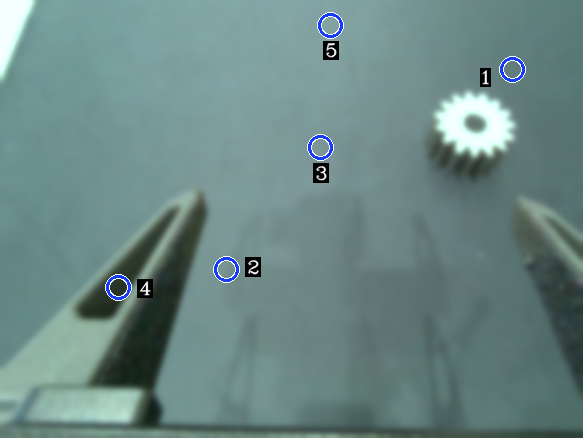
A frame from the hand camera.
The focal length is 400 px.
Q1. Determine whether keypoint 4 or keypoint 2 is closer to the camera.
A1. keypoint 4

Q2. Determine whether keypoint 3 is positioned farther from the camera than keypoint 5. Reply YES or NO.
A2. NO

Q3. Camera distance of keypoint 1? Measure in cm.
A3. 30.1cm

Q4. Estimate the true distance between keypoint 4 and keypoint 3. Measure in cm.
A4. 21.4cm

